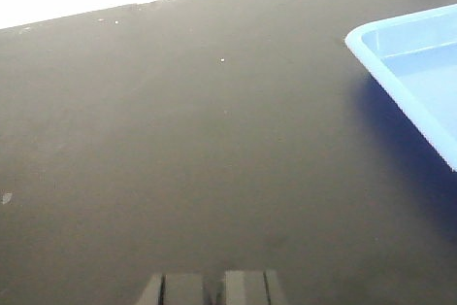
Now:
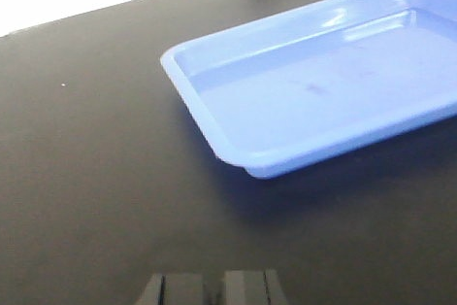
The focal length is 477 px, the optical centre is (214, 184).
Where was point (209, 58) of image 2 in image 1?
[398, 43]
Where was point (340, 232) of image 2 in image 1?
out of view
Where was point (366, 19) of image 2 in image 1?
out of view
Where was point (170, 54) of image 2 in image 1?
[356, 34]
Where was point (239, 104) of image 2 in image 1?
[443, 101]
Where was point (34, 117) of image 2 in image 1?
[196, 93]
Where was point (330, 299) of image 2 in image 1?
out of view
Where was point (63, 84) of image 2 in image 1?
[222, 60]
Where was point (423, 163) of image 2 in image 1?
out of view
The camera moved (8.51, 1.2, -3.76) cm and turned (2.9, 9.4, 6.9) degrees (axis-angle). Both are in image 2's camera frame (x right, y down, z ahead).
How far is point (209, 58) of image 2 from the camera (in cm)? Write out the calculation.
Same point in image 1: (398, 43)
Lens distortion: small
With the camera's turn undone = (398, 43) rotated by (-2.9, -9.4, -6.9) degrees = (296, 59)
Disparity in x = 296 - 209 = 87 px
Pixels from centre = 296 - 214 = 82 px
Depth = (focal length * move right - pixels from centre * move ahead) / disparity = (477 * 8.51 - 82 * (-3.76)) / 87 = (4059.27 - (-308.32)) / 87 = 4367.59 / 87 = 50.2 cm
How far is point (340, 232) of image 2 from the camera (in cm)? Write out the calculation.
Same point in image 1: out of view, so can't triangulate
Depth: about 29.7 cm
